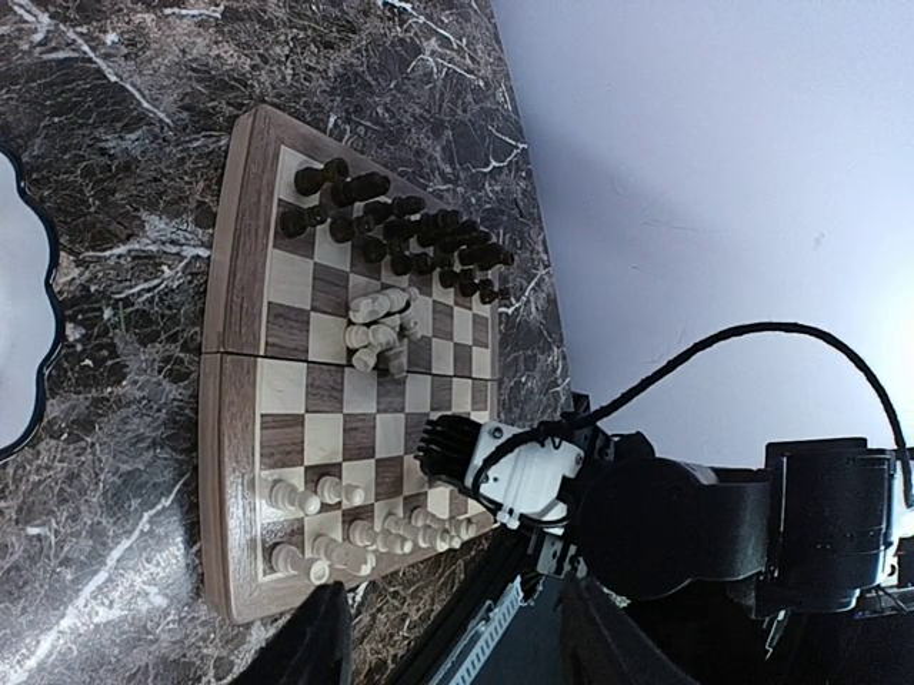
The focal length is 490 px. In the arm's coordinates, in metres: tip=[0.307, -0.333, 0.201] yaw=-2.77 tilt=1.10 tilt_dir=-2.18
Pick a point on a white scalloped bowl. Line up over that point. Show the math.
White scalloped bowl: pixel (30, 310)
Going straight down, the gripper lands at: (118, 486)
Offset right in the image ≈ -0.051 m
Offset up in the image ≈ 0.075 m
Image right, in the arm's axes = (cos(yaw), sin(yaw)) = (cos(-2.77), sin(-2.77)) = (-0.932, -0.363)
Image up, in the arm's axes = (-sin(yaw), cos(yaw)) = (0.363, -0.932)
Move = offset right · image right + offset up · image up = -0.051 · (-0.932, -0.363) + 0.075 · (0.363, -0.932) = (0.075, -0.051) m
New position = tip + move = (0.307, -0.333) + (0.075, -0.051) = (0.382, -0.384) m
Length of the move = √(0.075² + (-0.051)²) = 0.091 m
Lined up before moving (within 0.02 m)? 0.091 ≥ 0.02, so no
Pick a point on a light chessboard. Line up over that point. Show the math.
Light chessboard: pixel (290, 414)
Going straight down, the gripper lands at: (118, 486)
Offset right in the image ≈ 0.091 m
Offset up in the image ≈ 0.035 m
Image right, in the arm's axes = (cos(yaw), sin(yaw)) = (cos(-2.77), sin(-2.77)) = (-0.932, -0.363)
Image up, in the arm's axes = (-sin(yaw), cos(yaw)) = (0.363, -0.932)
Move = offset right · image right + offset up · image up = 0.091 · (-0.932, -0.363) + 0.035 · (0.363, -0.932) = (-0.072, -0.066) m
New position = tip + move = (0.307, -0.333) + (-0.072, -0.066) = (0.235, -0.399) m
Length of the move = √((-0.072)² + (-0.066)²) = 0.098 m
Lined up before moving (within 0.02 m)? 0.098 ≥ 0.02, so no
